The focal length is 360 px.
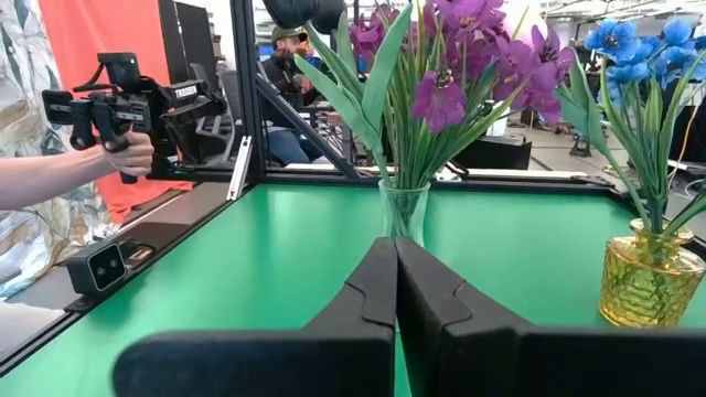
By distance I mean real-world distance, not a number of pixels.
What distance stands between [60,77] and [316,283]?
2.897m

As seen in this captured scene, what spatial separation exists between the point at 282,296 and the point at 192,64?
3.870m

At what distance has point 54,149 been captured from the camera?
227.6 centimetres

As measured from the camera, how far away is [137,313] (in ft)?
1.222

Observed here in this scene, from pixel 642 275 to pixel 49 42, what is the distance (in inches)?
125.48

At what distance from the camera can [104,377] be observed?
29.5 cm

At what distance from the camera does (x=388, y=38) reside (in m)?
0.232

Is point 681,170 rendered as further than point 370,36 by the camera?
Yes

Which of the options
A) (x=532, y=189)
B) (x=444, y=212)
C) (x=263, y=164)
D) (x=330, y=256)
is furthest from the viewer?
(x=263, y=164)

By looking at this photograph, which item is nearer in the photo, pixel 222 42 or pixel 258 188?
pixel 258 188

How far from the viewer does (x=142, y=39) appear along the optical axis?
3089mm

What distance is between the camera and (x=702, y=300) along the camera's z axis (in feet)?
1.262

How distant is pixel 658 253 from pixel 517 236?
8.59 inches

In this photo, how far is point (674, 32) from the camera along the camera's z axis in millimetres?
308

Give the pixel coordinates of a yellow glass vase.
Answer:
[651,275]

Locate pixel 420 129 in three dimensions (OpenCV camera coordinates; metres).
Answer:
(0.053, -0.050, 0.274)

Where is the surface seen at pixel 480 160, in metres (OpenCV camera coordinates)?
(0.915, -0.247, 2.535)

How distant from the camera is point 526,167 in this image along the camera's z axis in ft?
8.407
